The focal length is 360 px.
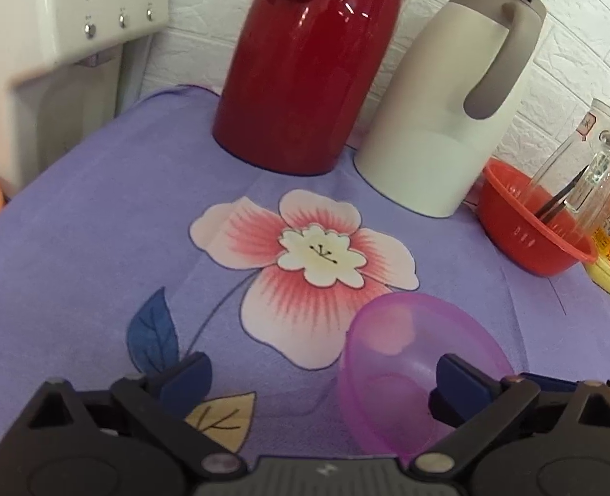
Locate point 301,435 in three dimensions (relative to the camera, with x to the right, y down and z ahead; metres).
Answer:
(-0.003, 0.085, 0.151)

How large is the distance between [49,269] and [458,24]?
355 mm

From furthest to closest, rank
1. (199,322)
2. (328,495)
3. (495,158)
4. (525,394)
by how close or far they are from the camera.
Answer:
(495,158), (199,322), (525,394), (328,495)

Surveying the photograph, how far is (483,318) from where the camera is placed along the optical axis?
0.859ft

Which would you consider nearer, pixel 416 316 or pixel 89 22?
pixel 416 316

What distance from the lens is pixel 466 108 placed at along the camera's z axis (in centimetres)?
25.9

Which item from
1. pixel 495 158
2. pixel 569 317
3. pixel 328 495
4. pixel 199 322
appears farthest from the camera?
pixel 495 158

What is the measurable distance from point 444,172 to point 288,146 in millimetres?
148

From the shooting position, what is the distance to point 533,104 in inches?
15.61

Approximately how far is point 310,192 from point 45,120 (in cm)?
31.3

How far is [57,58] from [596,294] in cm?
69.0

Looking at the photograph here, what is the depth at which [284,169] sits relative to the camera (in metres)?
0.328

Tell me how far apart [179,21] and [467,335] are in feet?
1.577

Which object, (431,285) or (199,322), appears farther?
(431,285)

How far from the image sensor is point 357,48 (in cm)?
27.9

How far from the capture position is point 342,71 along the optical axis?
0.946ft

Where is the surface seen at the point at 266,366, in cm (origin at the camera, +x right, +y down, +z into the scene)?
(-1.9, 5.8, 17.3)

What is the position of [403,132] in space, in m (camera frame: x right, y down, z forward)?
(0.091, -0.109, 0.320)

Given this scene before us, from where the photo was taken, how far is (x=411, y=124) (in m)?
0.312

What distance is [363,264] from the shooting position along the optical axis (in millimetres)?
257

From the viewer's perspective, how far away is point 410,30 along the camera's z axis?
0.374 meters
